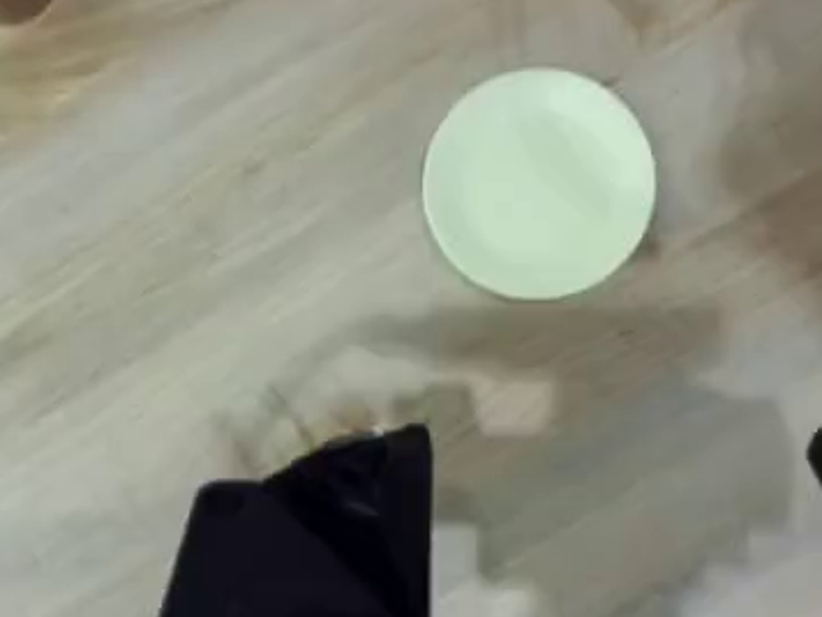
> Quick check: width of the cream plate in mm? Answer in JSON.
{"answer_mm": 117}
